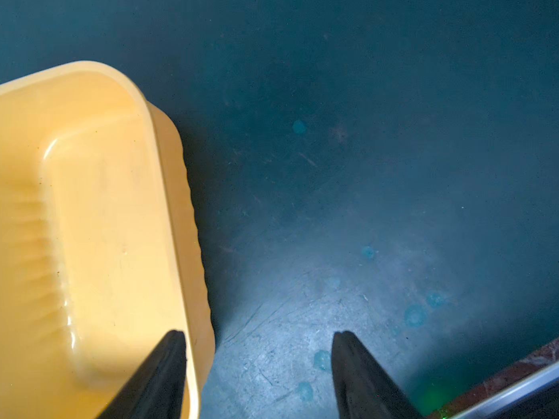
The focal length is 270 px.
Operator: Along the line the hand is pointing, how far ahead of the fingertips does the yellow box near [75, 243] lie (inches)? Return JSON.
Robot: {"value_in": 5.6}
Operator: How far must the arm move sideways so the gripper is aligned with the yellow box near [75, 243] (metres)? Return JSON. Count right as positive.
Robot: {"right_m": -0.164}
